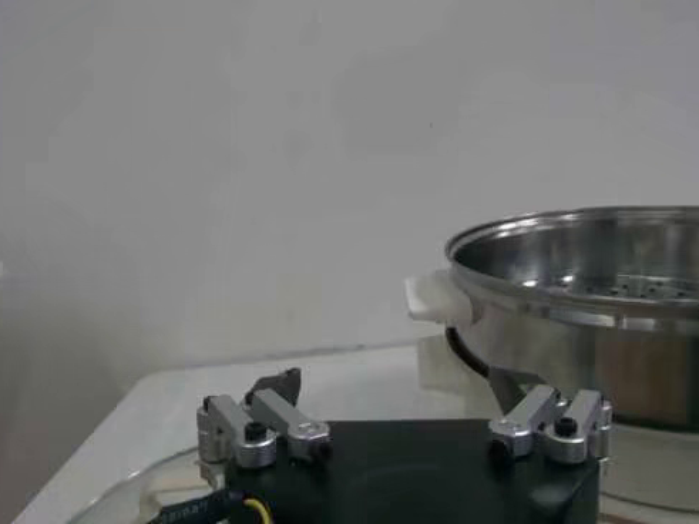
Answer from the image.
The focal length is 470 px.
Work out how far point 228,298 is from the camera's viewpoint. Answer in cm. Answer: 71.3 cm
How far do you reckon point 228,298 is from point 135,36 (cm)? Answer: 37.1 cm
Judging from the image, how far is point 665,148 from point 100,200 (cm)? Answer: 81.5 cm
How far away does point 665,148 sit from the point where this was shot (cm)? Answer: 65.8 cm
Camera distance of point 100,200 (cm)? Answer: 67.1 cm
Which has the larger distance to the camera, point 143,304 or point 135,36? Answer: point 143,304
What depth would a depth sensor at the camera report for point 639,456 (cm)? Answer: 24.9 cm
